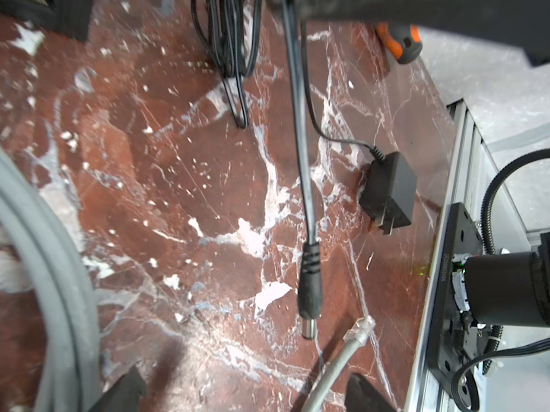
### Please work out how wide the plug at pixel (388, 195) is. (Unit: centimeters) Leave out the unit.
4.3

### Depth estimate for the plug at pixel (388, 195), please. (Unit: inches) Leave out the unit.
8.8

